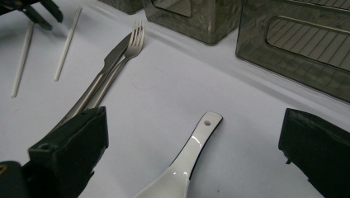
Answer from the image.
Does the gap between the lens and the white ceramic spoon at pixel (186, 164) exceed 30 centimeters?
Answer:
No.
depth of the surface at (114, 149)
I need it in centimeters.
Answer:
The z-distance from the camera to the surface at (114, 149) is 16.7 centimeters.
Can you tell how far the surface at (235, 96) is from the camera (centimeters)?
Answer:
The surface at (235, 96) sits 18.6 centimeters from the camera.
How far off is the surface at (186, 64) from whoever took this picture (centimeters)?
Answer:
In this image, the depth of the surface at (186, 64) is roughly 22.8 centimeters.
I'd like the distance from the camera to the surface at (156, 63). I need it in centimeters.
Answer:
In camera coordinates, the surface at (156, 63) has a depth of 23.8 centimeters.
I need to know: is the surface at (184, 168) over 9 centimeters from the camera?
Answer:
Yes.
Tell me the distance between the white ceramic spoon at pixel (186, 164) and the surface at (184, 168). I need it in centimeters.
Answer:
distance from the white ceramic spoon at pixel (186, 164) to the surface at (184, 168) is roughly 0.3 centimeters
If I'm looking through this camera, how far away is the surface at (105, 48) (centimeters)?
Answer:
The scene depth at the surface at (105, 48) is 27.7 centimeters.
